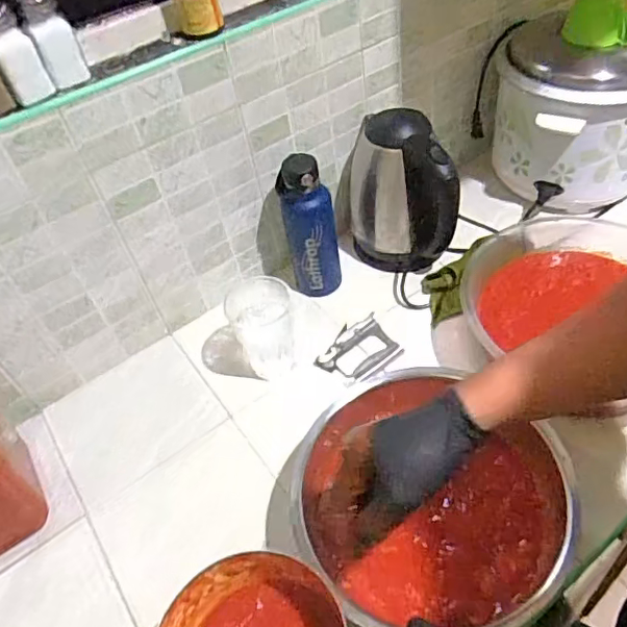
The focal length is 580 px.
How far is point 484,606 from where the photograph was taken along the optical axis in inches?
21.98

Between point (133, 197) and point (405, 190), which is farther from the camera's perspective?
point (405, 190)

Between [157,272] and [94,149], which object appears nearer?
[94,149]

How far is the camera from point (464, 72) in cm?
90.8

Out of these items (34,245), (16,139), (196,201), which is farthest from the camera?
(196,201)

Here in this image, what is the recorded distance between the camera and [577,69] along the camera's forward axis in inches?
31.23

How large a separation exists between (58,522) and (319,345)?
0.38m

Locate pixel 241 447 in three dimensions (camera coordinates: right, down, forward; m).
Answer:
(-0.094, 0.174, 0.782)

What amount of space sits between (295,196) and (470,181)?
0.41m

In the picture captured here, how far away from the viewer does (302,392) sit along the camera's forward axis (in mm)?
809

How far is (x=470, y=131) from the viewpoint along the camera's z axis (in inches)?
39.23

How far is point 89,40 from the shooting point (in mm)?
637

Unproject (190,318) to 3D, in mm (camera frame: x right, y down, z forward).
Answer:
(-186, 6, 894)

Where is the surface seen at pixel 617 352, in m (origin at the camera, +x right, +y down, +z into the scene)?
(0.237, 0.030, 0.445)

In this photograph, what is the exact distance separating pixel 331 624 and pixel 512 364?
300mm

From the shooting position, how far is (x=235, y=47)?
671mm

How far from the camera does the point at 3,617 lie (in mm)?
662

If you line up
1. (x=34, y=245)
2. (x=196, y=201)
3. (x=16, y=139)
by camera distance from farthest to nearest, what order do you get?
(x=196, y=201), (x=34, y=245), (x=16, y=139)

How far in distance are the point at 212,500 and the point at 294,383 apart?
0.590ft

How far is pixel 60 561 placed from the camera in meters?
0.69

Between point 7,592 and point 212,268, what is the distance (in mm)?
455

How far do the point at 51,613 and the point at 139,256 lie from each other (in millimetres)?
415

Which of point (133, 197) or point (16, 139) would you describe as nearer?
point (16, 139)
